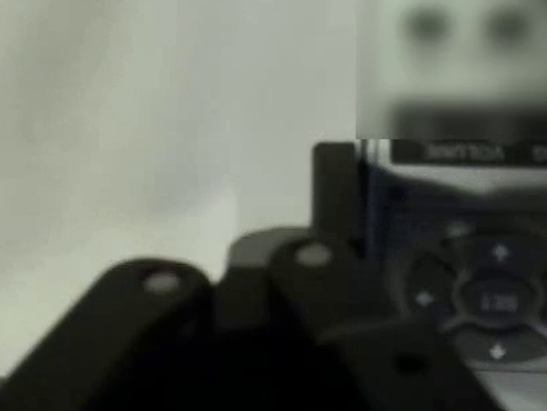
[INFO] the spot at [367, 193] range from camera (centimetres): 16.0
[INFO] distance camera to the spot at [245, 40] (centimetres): 21.9
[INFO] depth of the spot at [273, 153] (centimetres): 22.5
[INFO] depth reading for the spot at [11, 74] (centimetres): 23.1
